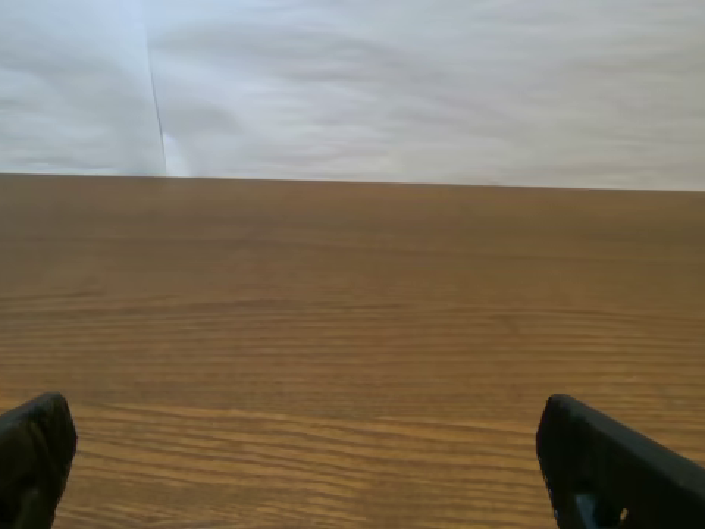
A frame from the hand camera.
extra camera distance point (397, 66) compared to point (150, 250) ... 8.4 centimetres
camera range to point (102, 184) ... 59.1 centimetres
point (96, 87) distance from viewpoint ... 55.5 centimetres
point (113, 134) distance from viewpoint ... 58.8 centimetres
